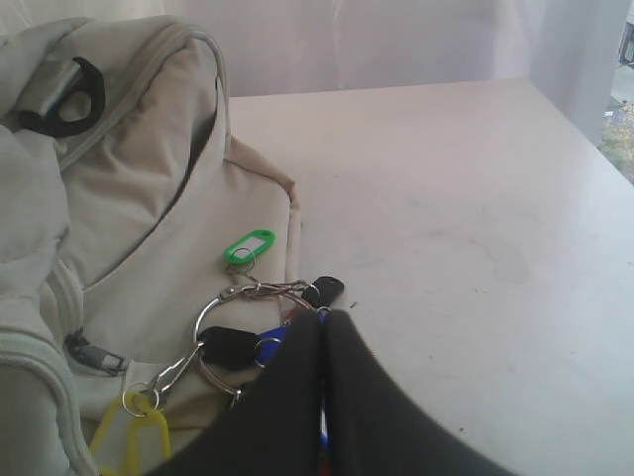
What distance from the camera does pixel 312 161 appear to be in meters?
0.547

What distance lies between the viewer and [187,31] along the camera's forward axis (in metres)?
0.296

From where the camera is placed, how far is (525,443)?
268mm

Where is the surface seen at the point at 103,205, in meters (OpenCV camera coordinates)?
(-0.113, -0.006, 0.261)

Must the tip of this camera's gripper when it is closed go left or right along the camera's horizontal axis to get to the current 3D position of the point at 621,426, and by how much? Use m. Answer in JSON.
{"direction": "right", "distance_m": 0.167}

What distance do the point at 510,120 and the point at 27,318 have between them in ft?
1.839

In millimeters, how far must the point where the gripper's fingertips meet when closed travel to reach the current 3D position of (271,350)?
174

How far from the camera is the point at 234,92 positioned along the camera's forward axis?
790 millimetres

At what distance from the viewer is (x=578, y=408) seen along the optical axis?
0.927ft

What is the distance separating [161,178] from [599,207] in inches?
14.70

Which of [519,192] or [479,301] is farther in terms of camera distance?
[519,192]

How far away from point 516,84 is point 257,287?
0.534 m

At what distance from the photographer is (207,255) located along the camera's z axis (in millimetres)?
367

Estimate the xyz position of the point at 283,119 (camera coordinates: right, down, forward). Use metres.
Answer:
(-0.043, -0.129, 0.648)

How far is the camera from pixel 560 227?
1.372 ft

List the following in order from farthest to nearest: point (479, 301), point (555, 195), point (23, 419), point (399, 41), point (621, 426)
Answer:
point (399, 41)
point (555, 195)
point (479, 301)
point (621, 426)
point (23, 419)

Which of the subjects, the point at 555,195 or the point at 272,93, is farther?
the point at 272,93

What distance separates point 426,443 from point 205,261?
1.023 feet

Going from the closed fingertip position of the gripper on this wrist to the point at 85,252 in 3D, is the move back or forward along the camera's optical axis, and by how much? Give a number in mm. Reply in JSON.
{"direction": "forward", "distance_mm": 126}

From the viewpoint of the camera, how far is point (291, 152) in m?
0.568

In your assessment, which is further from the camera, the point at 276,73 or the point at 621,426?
the point at 276,73

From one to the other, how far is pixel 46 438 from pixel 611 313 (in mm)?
339

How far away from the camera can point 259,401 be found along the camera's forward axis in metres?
0.078

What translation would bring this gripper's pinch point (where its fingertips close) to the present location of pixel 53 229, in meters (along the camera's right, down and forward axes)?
(-0.112, -0.028, 0.087)

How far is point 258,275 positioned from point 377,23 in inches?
20.46

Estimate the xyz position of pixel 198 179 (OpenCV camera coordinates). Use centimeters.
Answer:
(-7.5, -2.3, 31.1)

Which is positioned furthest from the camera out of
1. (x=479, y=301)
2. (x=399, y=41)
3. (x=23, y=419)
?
(x=399, y=41)
